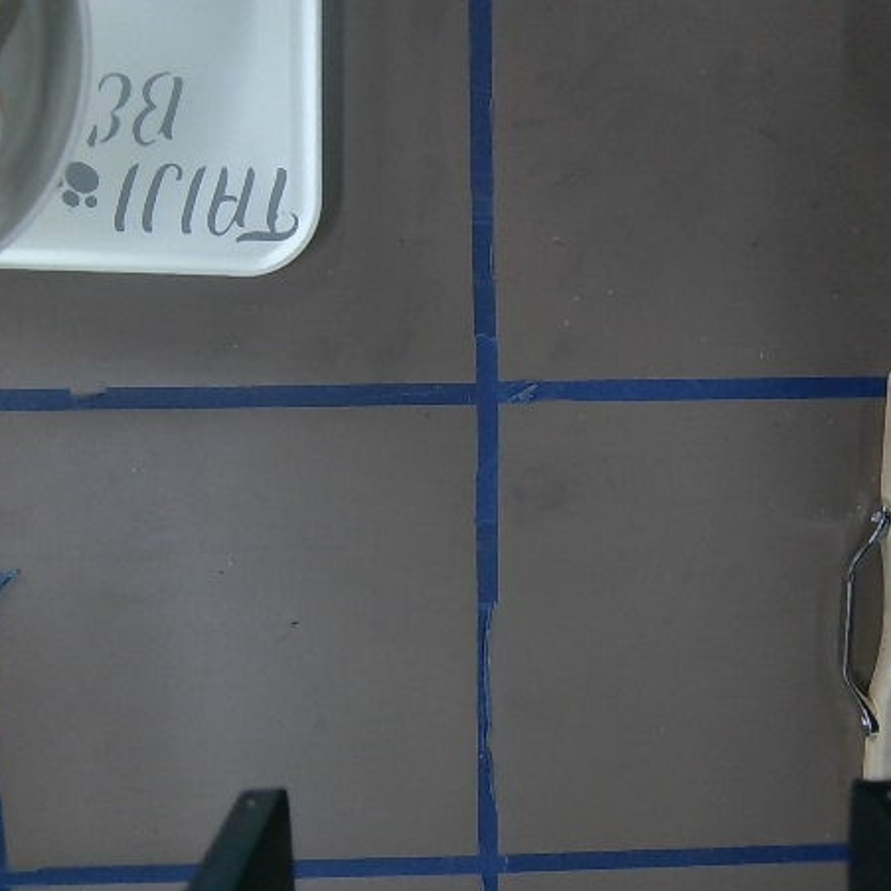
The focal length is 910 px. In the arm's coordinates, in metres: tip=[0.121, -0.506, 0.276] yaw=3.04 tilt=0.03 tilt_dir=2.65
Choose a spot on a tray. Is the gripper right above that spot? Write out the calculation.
Tray: pixel (190, 176)
Where the gripper would land: (506, 535)
Error right in the image: about -0.138 m
Error up in the image: about 0.166 m
Image right, in the arm's axes = (cos(yaw), sin(yaw)) = (cos(3.04), sin(3.04)) = (-0.995, 0.101)
Image up, in the arm's axes = (-sin(yaw), cos(yaw)) = (-0.101, -0.995)
Move = error right * image right + error up * image up = -0.138 * (-0.995, 0.101) + 0.166 * (-0.101, -0.995) = (0.121, -0.179) m
Target = tip + move = (0.121, -0.506) + (0.121, -0.179) = (0.242, -0.685) m
Length of the move = sqrt(0.121^2 + (-0.179)^2) = 0.216 m
Lined up (within 0.02 m)? 0.216 >= 0.02, so no
